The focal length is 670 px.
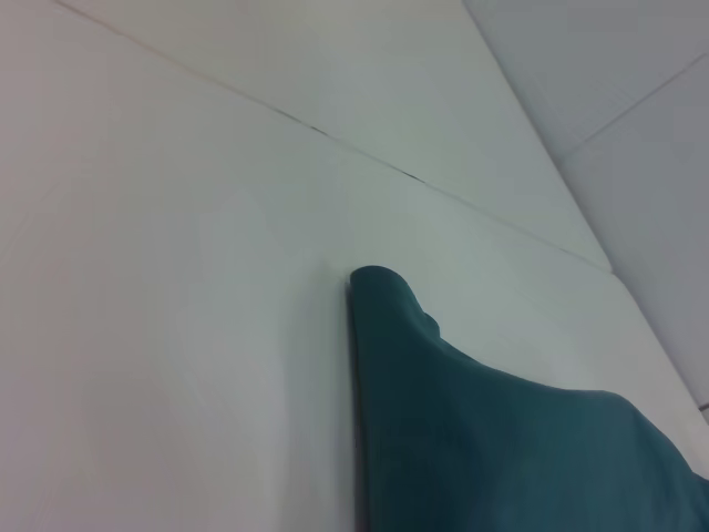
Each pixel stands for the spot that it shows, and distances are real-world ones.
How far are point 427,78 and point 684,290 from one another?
16.47 inches

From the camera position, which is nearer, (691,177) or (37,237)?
(37,237)

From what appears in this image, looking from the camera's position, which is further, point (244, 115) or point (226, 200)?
point (244, 115)

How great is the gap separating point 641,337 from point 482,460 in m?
0.61

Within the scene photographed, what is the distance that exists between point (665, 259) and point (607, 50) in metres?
0.32

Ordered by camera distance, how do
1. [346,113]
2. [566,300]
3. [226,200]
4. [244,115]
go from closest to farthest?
[226,200], [244,115], [346,113], [566,300]

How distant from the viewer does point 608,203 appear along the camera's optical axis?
927 millimetres

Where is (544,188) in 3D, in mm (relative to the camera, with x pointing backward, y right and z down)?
(-853, 248, -103)

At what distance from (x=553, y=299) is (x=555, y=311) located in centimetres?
1.9

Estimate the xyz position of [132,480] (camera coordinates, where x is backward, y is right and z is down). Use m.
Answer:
(-0.215, -0.068, 0.066)

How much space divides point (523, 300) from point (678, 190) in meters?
0.42

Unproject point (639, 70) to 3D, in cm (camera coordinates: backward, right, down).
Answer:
(-93.0, 39.9, -27.3)

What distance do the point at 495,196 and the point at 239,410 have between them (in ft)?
1.57

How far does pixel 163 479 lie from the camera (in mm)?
223

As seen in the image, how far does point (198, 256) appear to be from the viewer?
29.7cm

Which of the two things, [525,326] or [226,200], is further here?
[525,326]

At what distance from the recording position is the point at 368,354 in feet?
1.06

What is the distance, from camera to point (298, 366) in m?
0.30

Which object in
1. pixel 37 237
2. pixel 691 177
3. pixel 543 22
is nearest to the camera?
pixel 37 237

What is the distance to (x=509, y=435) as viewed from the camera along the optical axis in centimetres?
28.0

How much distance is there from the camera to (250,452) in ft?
0.84

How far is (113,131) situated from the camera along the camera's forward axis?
0.30m

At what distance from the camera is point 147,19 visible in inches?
14.95
